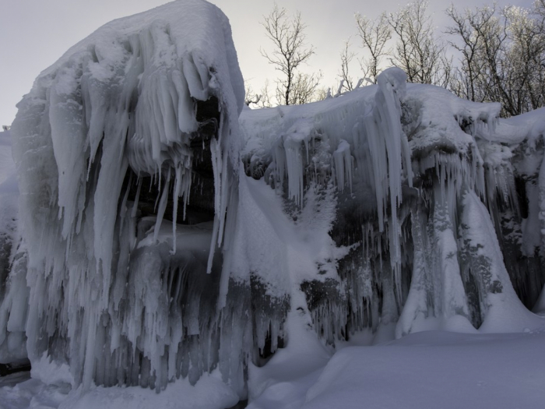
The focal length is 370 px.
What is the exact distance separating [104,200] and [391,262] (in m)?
3.66

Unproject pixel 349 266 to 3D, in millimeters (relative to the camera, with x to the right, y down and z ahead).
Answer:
(1101, 879, 5335)

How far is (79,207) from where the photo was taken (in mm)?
4002

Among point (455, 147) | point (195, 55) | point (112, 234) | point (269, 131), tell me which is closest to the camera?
point (195, 55)

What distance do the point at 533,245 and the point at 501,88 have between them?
1067cm

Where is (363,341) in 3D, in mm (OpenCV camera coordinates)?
(1259, 1879, 5112)

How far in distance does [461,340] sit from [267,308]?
230 centimetres

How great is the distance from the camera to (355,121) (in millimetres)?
5403

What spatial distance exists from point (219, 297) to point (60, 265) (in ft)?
6.07

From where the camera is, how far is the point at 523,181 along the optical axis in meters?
5.49

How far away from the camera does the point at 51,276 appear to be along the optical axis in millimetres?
4996

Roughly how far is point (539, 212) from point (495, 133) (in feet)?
4.24

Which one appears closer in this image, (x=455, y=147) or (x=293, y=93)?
(x=455, y=147)

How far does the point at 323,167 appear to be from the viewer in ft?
18.4

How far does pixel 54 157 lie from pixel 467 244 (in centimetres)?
493

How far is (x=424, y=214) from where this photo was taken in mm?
5096

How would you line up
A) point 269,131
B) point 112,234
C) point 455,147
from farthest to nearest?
1. point 269,131
2. point 455,147
3. point 112,234

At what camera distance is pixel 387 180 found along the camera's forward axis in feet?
16.9

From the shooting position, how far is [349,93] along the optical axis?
594cm

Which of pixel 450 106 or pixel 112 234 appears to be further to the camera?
pixel 450 106

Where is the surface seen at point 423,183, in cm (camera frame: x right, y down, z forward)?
(209, -29, 512)

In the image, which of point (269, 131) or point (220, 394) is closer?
point (220, 394)

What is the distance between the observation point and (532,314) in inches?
168
